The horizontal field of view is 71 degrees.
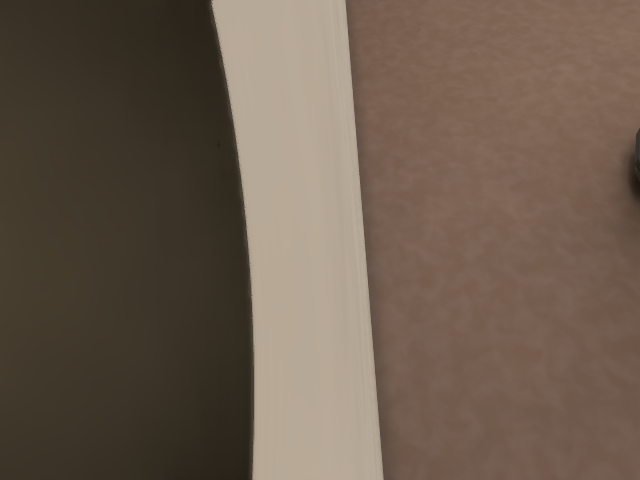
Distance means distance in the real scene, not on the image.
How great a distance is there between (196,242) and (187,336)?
0.156ft

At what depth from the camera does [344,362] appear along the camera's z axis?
0.07 m

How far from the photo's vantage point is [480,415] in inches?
36.71

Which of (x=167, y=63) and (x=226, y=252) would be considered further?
(x=226, y=252)

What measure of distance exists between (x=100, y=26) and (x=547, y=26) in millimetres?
1886

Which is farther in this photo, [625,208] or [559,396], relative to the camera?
[625,208]

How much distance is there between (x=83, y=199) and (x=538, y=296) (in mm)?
1105

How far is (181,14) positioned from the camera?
23.3cm

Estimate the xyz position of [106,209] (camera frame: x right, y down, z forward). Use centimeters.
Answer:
(-7.1, -1.0, 15.0)

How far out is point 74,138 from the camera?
0.448ft

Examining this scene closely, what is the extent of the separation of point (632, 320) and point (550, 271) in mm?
193

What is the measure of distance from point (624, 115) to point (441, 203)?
64.3 centimetres

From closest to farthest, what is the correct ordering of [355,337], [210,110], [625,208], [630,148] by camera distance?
[355,337], [210,110], [625,208], [630,148]

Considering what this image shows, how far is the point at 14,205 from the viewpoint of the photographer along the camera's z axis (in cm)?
11.1

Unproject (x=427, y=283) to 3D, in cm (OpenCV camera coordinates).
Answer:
(26.7, 10.8, 112.0)

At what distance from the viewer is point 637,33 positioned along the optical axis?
5.120 ft

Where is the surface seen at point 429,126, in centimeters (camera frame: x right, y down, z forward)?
(34.8, -36.1, 143.5)

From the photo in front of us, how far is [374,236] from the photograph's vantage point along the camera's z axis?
1222mm

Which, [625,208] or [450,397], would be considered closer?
[450,397]

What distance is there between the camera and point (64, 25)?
136 millimetres

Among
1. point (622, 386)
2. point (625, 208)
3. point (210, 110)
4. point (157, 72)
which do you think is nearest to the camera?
point (157, 72)

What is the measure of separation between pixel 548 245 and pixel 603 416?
0.41 meters

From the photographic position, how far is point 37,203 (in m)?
0.12
